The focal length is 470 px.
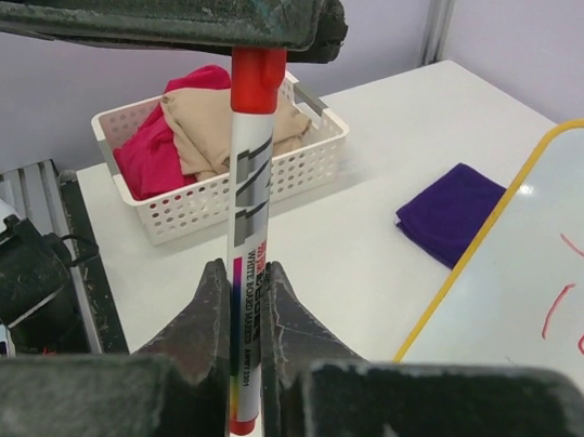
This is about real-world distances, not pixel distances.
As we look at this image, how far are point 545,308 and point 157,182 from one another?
1.416 feet

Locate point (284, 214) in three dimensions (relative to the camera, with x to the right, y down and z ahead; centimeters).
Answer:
(-1.1, -0.5, 61.4)

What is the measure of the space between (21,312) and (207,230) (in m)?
0.250

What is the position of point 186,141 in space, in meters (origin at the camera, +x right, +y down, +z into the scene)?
(-0.134, -0.098, 0.583)

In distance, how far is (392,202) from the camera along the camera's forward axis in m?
0.631

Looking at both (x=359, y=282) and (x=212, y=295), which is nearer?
(x=212, y=295)

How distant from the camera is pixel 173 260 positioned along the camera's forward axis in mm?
559

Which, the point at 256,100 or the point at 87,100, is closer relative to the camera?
the point at 256,100

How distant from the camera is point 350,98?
80.8 centimetres

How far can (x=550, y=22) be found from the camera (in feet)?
2.350

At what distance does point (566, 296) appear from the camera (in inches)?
13.25

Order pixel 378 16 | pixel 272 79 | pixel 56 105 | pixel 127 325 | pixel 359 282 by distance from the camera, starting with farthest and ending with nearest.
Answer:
pixel 378 16, pixel 56 105, pixel 359 282, pixel 127 325, pixel 272 79

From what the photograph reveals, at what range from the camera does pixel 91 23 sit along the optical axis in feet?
0.260

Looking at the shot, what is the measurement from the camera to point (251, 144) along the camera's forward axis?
10.0 cm

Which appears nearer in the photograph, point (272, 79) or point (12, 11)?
point (12, 11)

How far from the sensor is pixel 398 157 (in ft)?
2.287

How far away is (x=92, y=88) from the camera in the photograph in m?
0.659

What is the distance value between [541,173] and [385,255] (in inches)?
9.44

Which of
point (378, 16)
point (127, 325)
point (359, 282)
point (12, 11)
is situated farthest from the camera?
point (378, 16)

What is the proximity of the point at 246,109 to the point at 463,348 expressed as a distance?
13.29 inches

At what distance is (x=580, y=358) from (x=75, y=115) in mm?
668

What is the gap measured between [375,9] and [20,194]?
64.8 centimetres

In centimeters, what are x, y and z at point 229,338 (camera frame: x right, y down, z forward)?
(-1.2, 2.2, 8.5)
